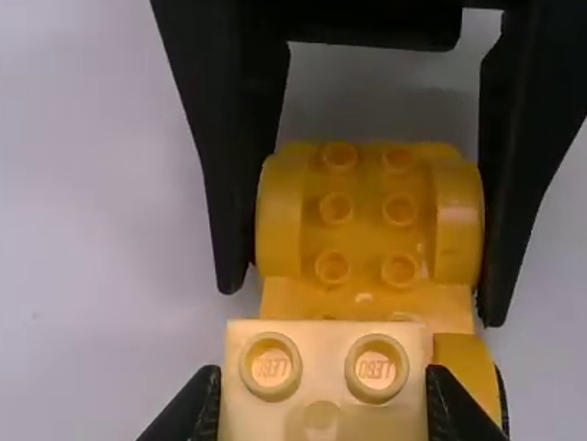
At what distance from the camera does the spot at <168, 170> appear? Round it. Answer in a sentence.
That's 18 cm.
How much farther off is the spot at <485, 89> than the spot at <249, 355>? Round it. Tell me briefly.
Just about 5 cm.
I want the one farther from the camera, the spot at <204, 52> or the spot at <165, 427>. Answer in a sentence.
I'd go with the spot at <204, 52>.
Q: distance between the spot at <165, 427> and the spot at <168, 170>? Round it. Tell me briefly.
Approximately 12 cm.
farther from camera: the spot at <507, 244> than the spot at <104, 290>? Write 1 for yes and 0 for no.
0
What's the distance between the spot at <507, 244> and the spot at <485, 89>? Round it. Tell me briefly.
4 cm or so.
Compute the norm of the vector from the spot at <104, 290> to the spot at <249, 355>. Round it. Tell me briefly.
Approximately 9 cm.
